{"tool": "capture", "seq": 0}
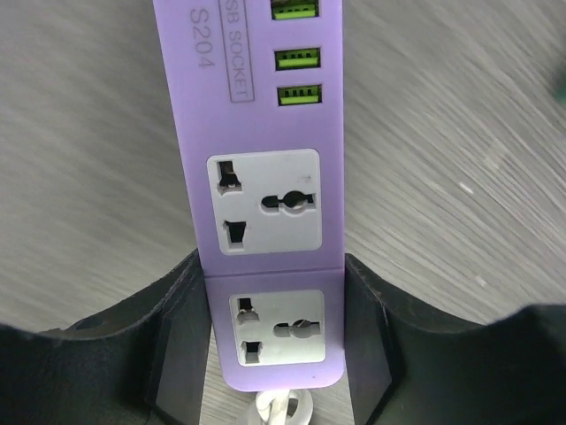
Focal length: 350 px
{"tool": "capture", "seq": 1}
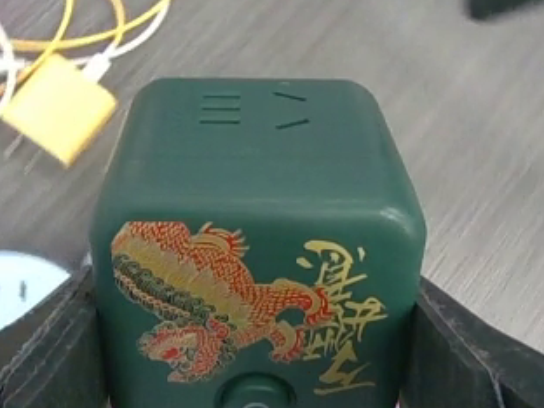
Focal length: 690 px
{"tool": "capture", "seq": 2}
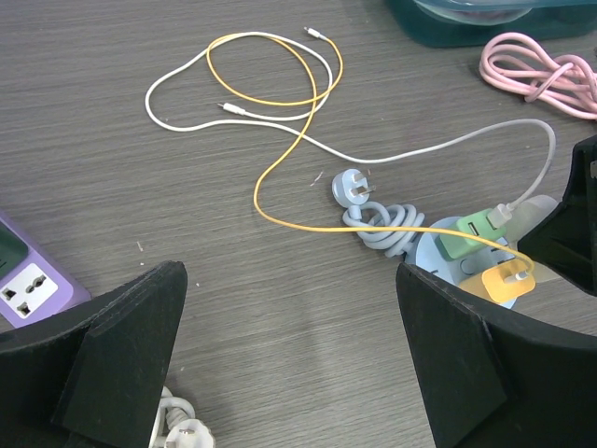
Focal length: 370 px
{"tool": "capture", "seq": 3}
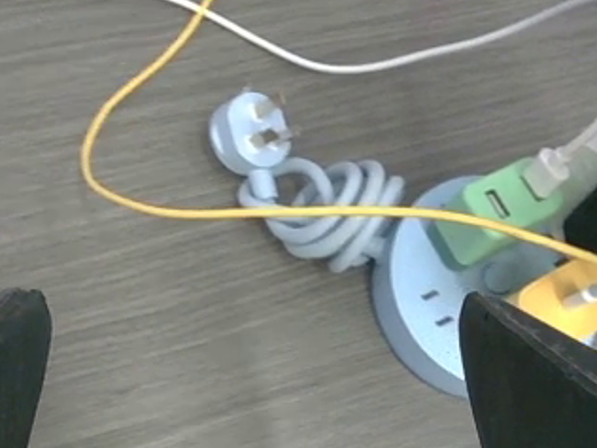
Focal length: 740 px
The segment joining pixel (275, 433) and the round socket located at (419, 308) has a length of 83 millimeters.
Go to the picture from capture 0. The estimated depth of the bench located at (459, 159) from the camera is 151 millimeters.
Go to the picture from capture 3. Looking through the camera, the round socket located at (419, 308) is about 326 millimeters away.
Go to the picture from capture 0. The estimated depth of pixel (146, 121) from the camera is 131 millimeters.
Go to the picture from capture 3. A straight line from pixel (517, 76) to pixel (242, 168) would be 171 millimeters long.
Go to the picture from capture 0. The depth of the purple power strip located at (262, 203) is 108 millimeters.
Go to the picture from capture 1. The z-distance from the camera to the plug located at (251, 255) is 112 millimeters.
